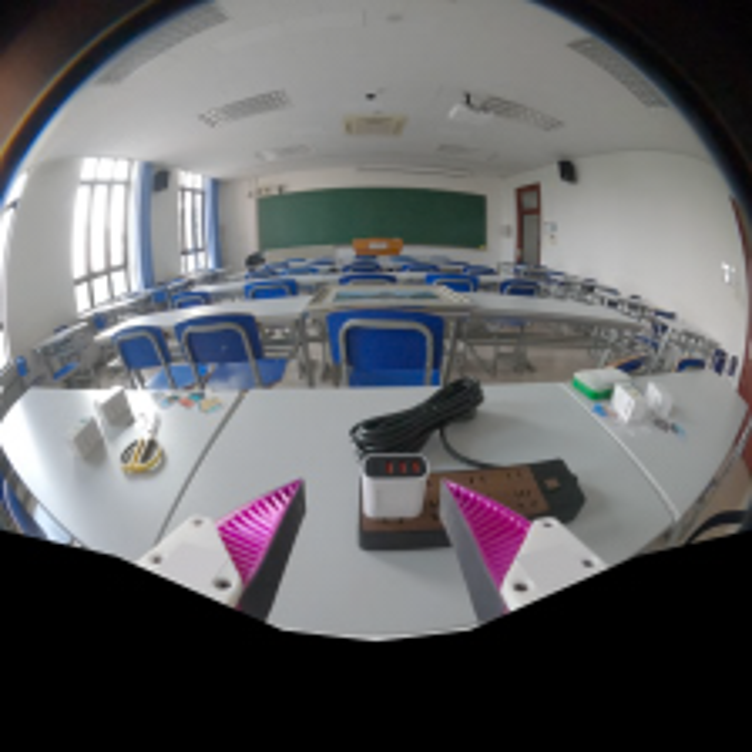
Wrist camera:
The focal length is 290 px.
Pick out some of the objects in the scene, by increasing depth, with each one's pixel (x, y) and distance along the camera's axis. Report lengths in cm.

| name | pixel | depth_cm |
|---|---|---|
| white charger | [394, 485] | 21.1 |
| brown power strip | [525, 491] | 23.9 |
| coiled black cable | [411, 431] | 33.3 |
| blue chair | [370, 347] | 95.9 |
| blue chair | [139, 347] | 97.4 |
| blue chair | [229, 344] | 101.3 |
| blue chair | [461, 283] | 182.6 |
| blue chair | [270, 287] | 184.2 |
| black wall speaker | [565, 169] | 327.7 |
| wooden podium | [364, 246] | 517.4 |
| green chalkboard | [334, 216] | 610.5 |

